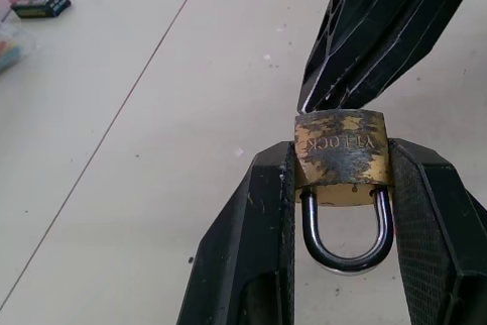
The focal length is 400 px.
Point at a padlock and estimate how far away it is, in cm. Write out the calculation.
Location: (340, 143)
Edges: (341, 110), (348, 274)
Size in the image = sqrt((348 - 341)^2 + (274 - 110)^2) = 164 px
True size ≈ 3.7 cm
Distance from the camera = focal length * true size / size in the image = 400 * 3.7 / 164 = 9.0 cm
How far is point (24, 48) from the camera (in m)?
0.359
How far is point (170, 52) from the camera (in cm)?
32.4
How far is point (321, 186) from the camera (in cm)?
8.8
